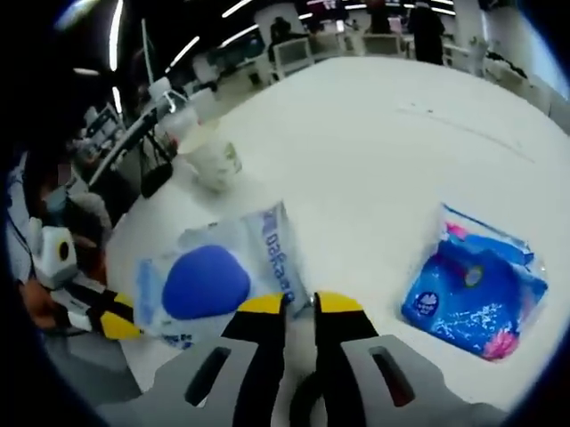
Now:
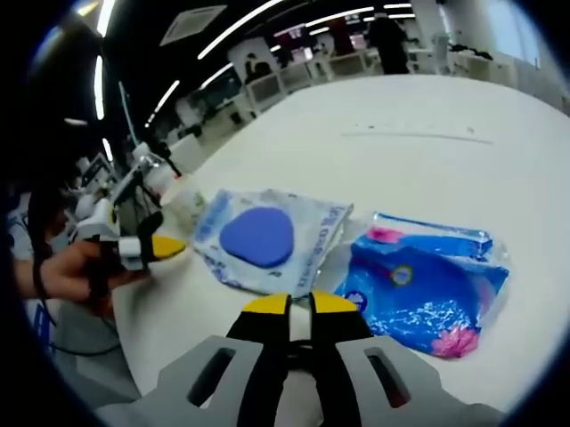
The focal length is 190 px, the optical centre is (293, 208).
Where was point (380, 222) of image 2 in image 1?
[447, 215]
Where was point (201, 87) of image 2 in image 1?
[222, 45]
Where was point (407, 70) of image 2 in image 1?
[442, 63]
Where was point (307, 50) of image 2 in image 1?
[339, 22]
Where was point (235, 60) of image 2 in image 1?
[261, 22]
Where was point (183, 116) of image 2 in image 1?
[199, 71]
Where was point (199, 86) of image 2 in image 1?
[219, 44]
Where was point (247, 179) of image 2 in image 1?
[283, 136]
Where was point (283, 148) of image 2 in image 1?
[326, 110]
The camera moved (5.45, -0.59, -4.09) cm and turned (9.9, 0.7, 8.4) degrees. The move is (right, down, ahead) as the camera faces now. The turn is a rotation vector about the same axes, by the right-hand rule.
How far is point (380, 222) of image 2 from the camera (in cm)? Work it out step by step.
In image 1: (447, 215)
Lens distortion: too large to triangulate
Estimated depth ≈ 17.4 cm
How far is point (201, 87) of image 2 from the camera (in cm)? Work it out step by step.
In image 1: (222, 45)
Lens distortion: too large to triangulate
Estimated depth ≈ 339.0 cm
